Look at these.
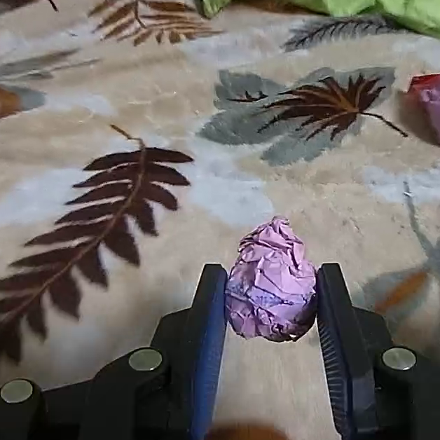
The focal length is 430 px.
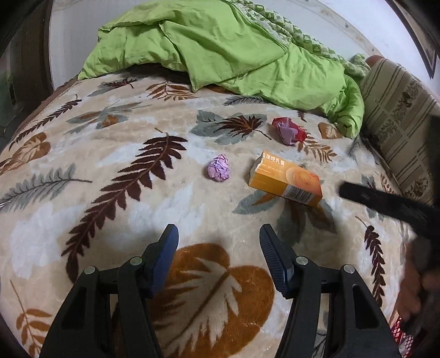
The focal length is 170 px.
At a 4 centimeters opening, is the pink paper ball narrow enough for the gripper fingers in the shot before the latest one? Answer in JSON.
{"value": true}
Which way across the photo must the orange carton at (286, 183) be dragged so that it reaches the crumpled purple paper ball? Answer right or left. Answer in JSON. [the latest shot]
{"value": "left"}
